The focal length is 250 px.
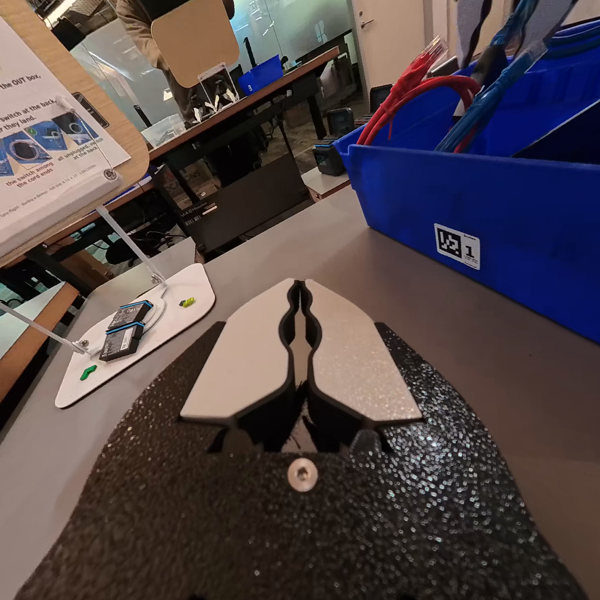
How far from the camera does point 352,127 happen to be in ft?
1.442

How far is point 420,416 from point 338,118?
21.14 inches

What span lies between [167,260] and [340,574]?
1.861ft

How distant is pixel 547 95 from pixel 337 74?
15.651ft

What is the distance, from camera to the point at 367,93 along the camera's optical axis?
135.02 inches

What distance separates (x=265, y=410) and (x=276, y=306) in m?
0.045

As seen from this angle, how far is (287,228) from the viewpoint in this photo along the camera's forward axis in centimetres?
40.1

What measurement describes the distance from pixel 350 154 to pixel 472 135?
10.2 cm

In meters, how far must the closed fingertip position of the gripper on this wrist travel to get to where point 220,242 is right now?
0.419

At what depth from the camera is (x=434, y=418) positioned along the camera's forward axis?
6.4cm

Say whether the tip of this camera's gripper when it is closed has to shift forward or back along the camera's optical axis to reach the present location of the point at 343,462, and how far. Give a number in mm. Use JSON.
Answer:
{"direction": "back", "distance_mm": 92}

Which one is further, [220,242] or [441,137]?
[220,242]

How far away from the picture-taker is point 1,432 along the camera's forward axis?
31.2 cm

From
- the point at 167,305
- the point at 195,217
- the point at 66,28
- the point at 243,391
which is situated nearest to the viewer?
the point at 243,391

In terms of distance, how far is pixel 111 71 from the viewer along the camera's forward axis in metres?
2.668

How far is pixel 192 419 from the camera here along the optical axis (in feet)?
0.208

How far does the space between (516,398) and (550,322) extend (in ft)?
0.196

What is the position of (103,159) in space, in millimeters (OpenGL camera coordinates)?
(-232, 166, -297)

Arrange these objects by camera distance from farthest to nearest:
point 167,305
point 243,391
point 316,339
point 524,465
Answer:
1. point 167,305
2. point 524,465
3. point 316,339
4. point 243,391

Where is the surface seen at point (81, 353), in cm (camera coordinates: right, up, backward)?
(-29.2, -7.2, -33.6)

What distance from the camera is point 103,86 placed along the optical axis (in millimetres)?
2709

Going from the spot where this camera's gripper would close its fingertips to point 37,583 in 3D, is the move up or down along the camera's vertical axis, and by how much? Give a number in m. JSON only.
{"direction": "down", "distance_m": 0.054}

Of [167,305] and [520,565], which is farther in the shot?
[167,305]

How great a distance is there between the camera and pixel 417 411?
2.58 inches

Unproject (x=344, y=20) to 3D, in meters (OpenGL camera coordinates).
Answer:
(0.528, 3.315, -2.986)

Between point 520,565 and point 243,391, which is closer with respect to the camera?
point 520,565

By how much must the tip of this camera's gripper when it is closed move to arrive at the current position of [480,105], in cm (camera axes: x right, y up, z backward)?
(14.1, 14.3, -5.4)
